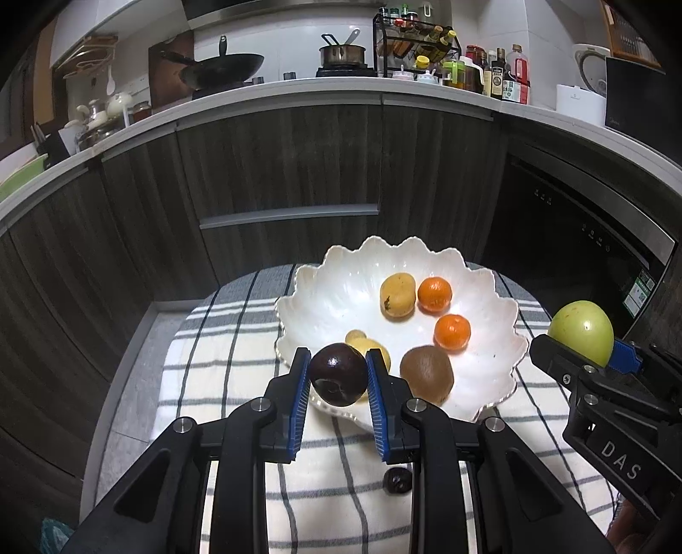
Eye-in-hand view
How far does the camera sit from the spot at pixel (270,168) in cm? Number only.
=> 67.6
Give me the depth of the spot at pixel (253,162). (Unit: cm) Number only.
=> 65.6
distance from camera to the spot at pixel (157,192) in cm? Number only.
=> 66.5
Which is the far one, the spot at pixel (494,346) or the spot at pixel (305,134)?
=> spot at pixel (305,134)
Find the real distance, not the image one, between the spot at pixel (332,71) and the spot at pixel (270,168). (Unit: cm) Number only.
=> 40.9
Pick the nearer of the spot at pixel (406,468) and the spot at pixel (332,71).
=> spot at pixel (406,468)
